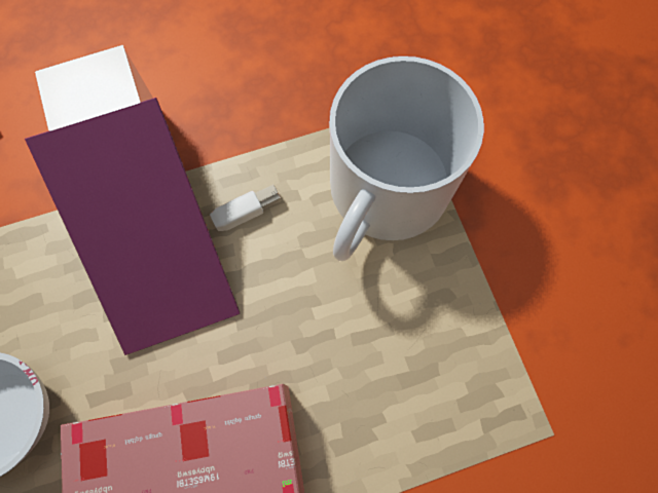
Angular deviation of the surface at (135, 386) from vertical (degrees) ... 90
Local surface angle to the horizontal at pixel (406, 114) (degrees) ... 90
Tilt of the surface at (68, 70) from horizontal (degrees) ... 0
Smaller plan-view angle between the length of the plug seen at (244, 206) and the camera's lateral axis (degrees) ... 27
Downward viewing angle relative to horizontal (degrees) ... 73
